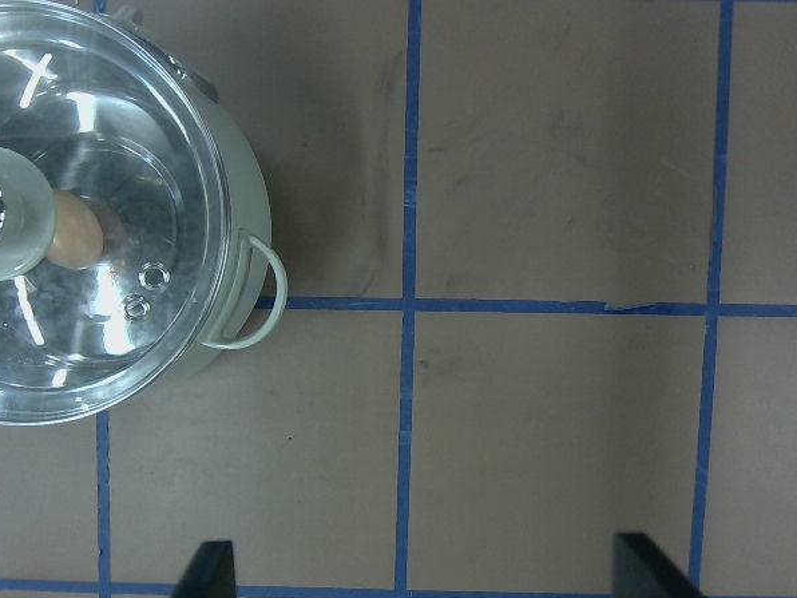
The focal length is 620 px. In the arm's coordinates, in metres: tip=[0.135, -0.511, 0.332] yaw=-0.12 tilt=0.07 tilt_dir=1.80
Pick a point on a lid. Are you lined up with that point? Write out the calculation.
Lid: at (46, 83)
Spot straight below the gripper: (399, 383)
Offset right in the picture ≈ -0.229 m
Offset up in the picture ≈ 0.210 m
Picture right, in the arm's axes = (cos(yaw), sin(yaw)) = (cos(-0.12), sin(-0.12)) = (0.993, -0.120)
Picture up, in the arm's axes = (-sin(yaw), cos(yaw)) = (0.120, 0.993)
Move = offset right × picture right + offset up × picture up = -0.229 × (0.993, -0.120) + 0.210 × (0.120, 0.993) = (-0.202, 0.236) m
Target = tip + move = (0.135, -0.511) + (-0.202, 0.236) = (-0.067, -0.275) m
Distance to move = √((-0.202)² + 0.236²) = 0.311 m
Lined up (within 0.02 m)? 0.311 ≥ 0.02, so no
